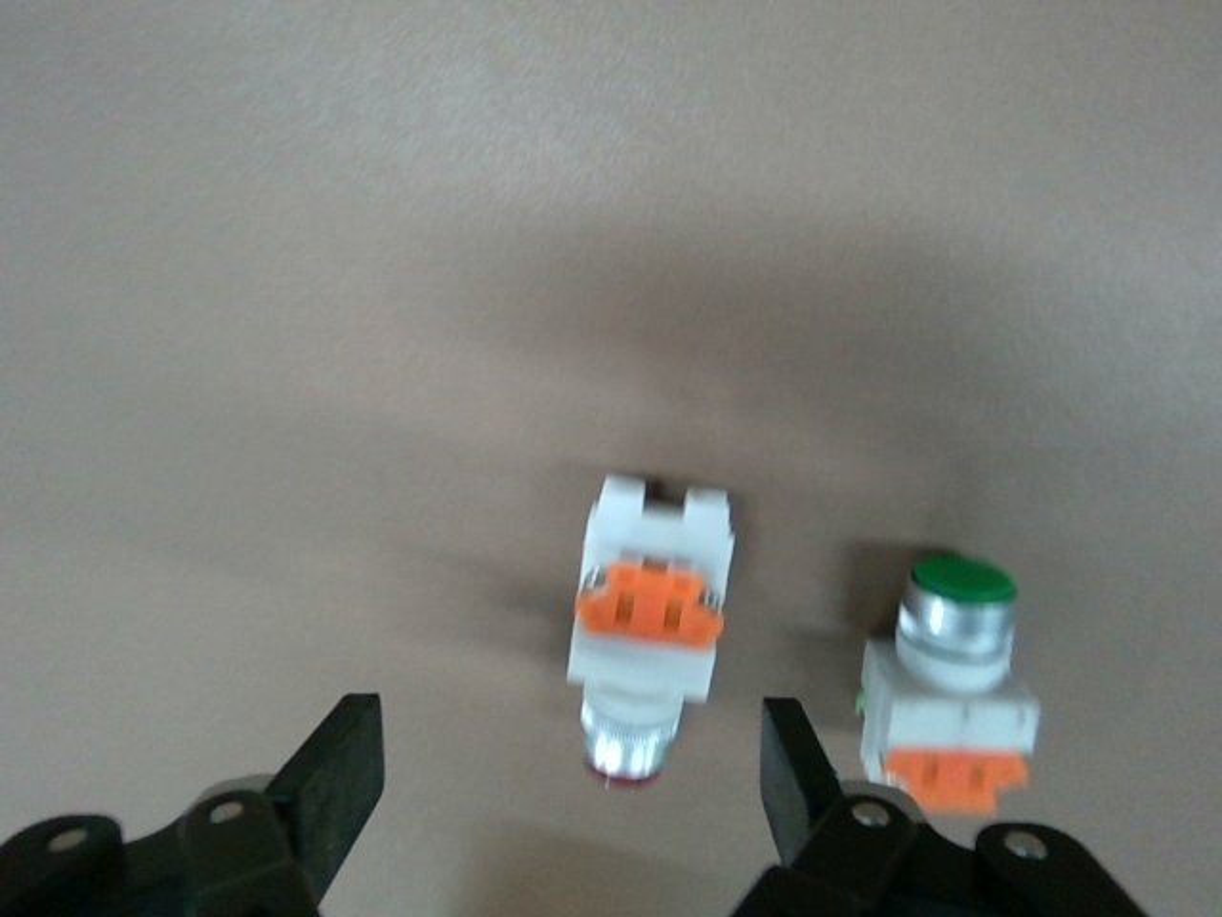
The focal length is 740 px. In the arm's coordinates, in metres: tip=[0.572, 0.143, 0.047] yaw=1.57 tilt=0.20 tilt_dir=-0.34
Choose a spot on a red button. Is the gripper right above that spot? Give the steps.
Red button: pixel (650, 621)
Going straight down, the gripper lands at: (584, 678)
Error right in the picture: about 0.017 m
Error up in the picture: about 0.016 m
Picture right, in the arm's axes = (cos(yaw), sin(yaw)) = (cos(1.57), sin(1.57)) = (0.001, 1.000)
Picture up, in the arm's axes = (-sin(yaw), cos(yaw)) = (-1.000, 0.001)
Move = error right * picture right + error up * picture up = 0.017 * (0.001, 1.000) + 0.016 * (-1.000, 0.001) = (-0.016, 0.017) m
New position = tip + move = (0.572, 0.143) + (-0.016, 0.017) = (0.556, 0.160) m
Length of the move = sqrt((-0.016)^2 + 0.017^2) = 0.023 m
Lined up (within 0.02 m)? 0.023 >= 0.02, so no
